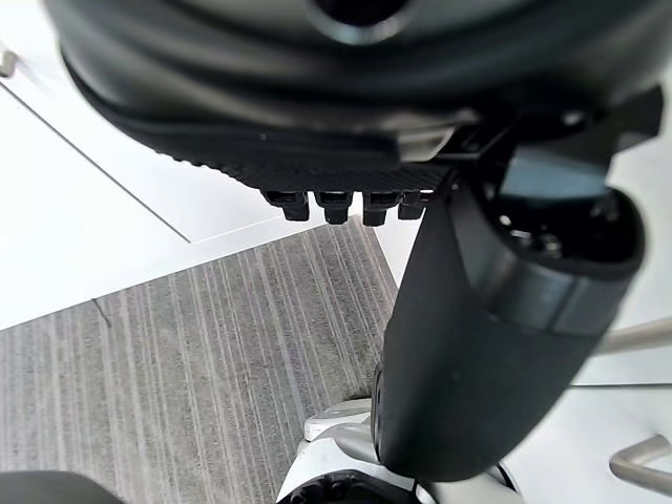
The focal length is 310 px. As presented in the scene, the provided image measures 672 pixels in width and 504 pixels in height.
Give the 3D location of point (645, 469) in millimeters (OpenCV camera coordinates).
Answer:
(147, 100, 151)

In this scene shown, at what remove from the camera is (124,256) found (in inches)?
24.65

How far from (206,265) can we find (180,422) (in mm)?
333

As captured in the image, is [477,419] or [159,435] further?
[159,435]

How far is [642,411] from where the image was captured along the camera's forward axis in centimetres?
15.6

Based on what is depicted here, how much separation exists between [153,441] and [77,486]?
2.095 feet

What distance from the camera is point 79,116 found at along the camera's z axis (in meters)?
0.35

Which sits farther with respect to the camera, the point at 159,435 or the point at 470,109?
the point at 159,435

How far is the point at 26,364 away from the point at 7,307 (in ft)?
0.43

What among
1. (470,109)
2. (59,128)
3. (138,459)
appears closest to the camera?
(470,109)

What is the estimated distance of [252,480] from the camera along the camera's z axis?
581mm

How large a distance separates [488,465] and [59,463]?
867mm

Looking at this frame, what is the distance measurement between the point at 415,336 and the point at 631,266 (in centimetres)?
3.9

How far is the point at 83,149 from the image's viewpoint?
39.4 centimetres

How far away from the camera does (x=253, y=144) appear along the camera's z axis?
0.180 ft

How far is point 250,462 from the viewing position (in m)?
0.59

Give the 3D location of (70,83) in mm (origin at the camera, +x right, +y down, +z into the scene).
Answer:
(-294, -195, 321)

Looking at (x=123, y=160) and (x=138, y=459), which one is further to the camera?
(x=138, y=459)

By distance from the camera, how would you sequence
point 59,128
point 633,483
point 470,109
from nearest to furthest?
1. point 470,109
2. point 633,483
3. point 59,128

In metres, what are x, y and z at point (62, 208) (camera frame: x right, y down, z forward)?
(-0.437, -0.092, 0.468)

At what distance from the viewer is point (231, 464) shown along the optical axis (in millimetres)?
590

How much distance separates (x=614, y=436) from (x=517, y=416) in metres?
0.19

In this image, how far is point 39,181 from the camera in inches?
16.21
